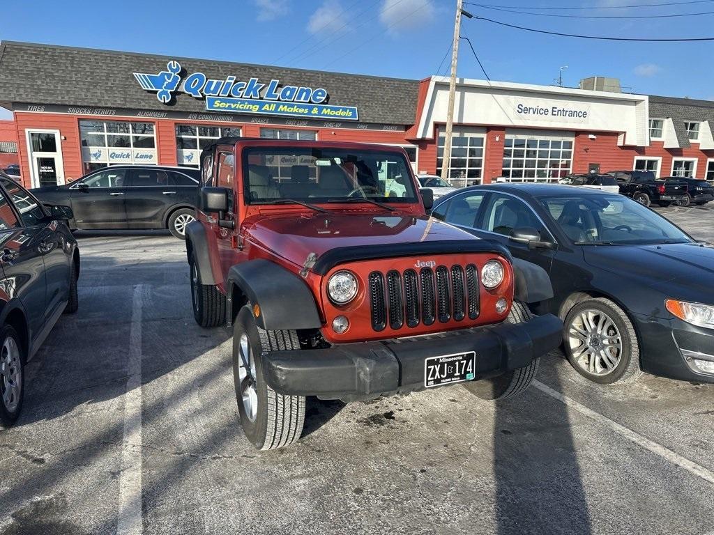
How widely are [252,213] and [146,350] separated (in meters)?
1.98

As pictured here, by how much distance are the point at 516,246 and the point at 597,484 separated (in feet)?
9.26

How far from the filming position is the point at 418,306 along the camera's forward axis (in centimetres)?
299

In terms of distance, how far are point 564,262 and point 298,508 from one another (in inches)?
128

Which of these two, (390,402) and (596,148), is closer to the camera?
(390,402)

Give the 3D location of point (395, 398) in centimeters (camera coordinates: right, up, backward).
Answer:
(30, -102, -401)

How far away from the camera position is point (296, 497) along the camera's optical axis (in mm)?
2785

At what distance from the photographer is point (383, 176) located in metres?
4.52

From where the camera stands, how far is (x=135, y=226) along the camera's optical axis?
39.3 ft

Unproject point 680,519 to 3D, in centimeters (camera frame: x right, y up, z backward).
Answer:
(167, -130, -265)

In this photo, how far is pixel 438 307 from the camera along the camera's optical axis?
3049 mm

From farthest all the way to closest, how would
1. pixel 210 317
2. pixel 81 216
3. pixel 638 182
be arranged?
pixel 638 182 → pixel 81 216 → pixel 210 317

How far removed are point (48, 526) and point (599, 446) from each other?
320 centimetres

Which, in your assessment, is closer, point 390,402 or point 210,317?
point 390,402

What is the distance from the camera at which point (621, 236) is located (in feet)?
16.1

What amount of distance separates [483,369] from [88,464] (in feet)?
7.91

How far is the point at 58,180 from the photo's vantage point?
1897 cm

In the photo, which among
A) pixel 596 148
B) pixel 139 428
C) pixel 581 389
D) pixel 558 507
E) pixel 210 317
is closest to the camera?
pixel 558 507

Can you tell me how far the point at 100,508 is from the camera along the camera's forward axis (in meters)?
2.67

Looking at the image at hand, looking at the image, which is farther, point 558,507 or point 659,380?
point 659,380

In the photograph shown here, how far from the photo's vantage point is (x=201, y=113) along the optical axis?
20047 mm

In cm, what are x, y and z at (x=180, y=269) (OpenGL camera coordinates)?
(-302, -3, -877)

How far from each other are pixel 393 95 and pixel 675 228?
19.2 m
